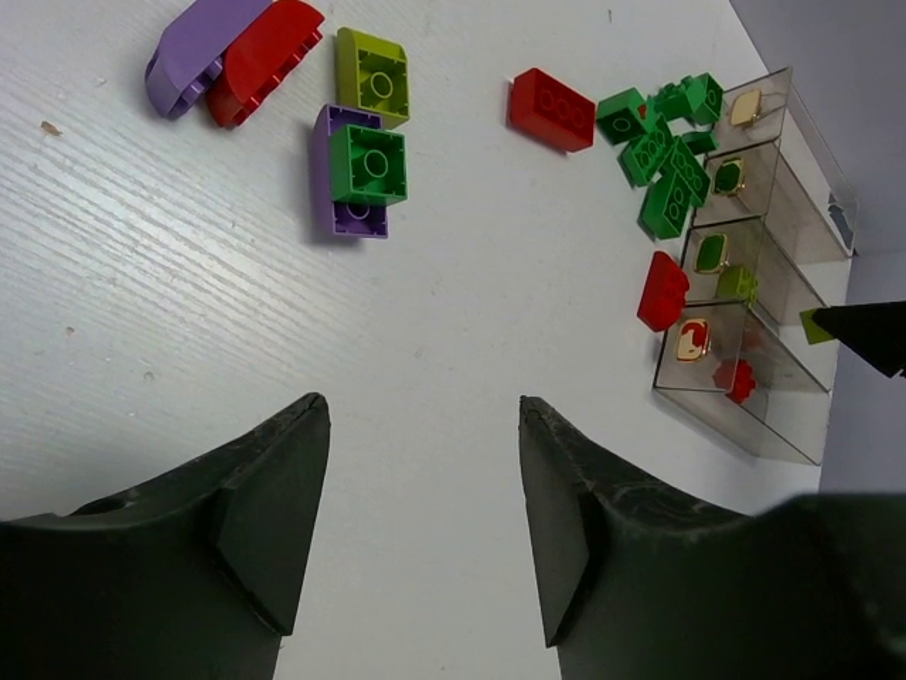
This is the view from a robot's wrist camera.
In relation to the red lego seen at (x=548, y=112), is the yellow-green lego seen at (x=373, y=64) right or left in the image? -> left
Assume the gripper stays where it is. Does the square green brick seen at (x=365, y=156) need to move right to align with it? -> yes
If the gripper travels 40 cm the way it's pointing, do its fingertips pass the point level with the square green brick seen at (x=365, y=156)? -> yes
